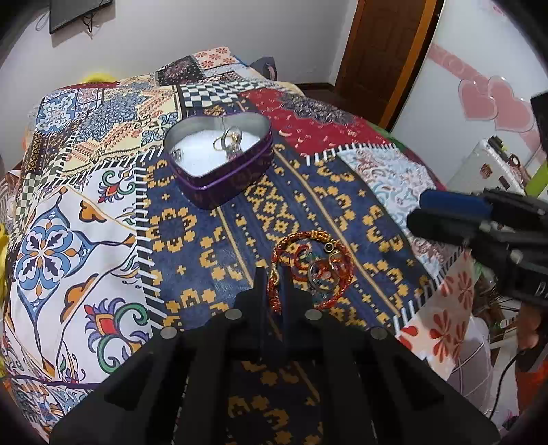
Prompt: The spot at <284, 394> to the spot at <412, 337>, how far? Measure in centimetres. No need to be exact.
Response: 9 centimetres.

Prompt: Is the spot at <315, 115> or the spot at <341, 274> the nearer one?
Response: The spot at <341, 274>.

Prompt: The spot at <341, 274> from the spot at <103, 135>, distance? Measure in centimetres. No need to be exact.
Response: 31 centimetres.

Prompt: distance from camera to the spot at <103, 135>? Measure in centimetres. No need to be exact.
Response: 19 centimetres.

Prompt: Depth ordering question: the spot at <290, 195> in front of the spot at <412, 337> relative to the camera?
Response: No.

Prompt: Say the depth of the spot at <272, 46>. Measure in centimetres. No need to be exact.
Response: 120 centimetres.

